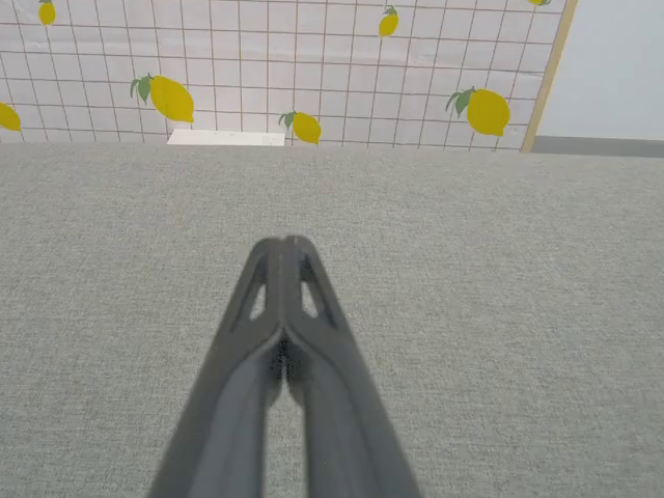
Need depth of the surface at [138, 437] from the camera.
21.4 cm.
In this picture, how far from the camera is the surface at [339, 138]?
95.7 cm.
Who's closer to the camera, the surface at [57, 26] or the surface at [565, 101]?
The surface at [57, 26].
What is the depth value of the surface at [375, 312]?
27.9 cm.
